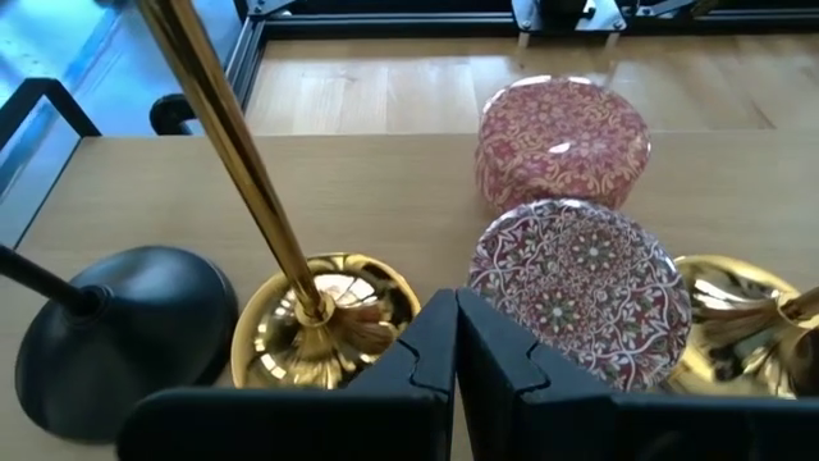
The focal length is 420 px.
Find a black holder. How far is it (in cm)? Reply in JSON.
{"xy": [129, 334], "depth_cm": 12.6}
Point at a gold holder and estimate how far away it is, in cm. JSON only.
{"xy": [330, 309], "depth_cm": 12.1}
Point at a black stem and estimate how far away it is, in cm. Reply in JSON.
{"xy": [78, 300], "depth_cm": 11.9}
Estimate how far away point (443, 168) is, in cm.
19.2
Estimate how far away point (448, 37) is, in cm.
50.1
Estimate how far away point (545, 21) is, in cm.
48.3
